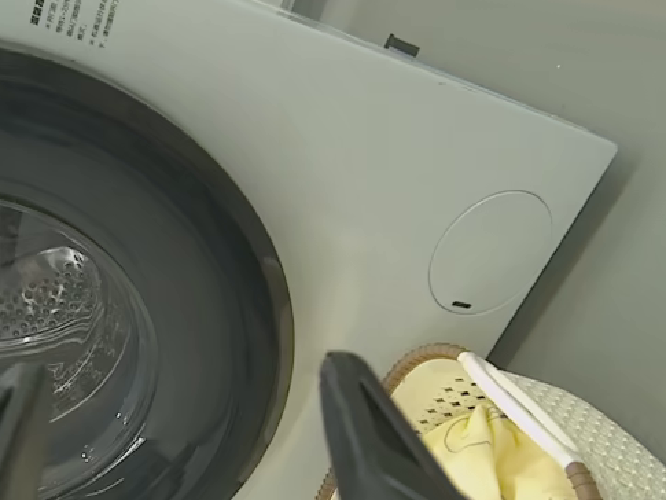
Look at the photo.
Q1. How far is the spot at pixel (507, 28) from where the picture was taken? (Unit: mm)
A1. Around 775 mm

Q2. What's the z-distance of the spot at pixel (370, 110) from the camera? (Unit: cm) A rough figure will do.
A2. Around 48 cm

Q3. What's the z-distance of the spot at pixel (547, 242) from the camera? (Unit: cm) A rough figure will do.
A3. Around 60 cm

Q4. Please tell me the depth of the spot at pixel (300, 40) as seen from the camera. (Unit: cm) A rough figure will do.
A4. Around 44 cm

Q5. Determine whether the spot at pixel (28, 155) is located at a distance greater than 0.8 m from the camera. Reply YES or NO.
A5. NO

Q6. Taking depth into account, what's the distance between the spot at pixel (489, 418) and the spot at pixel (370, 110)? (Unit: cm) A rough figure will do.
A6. Around 26 cm

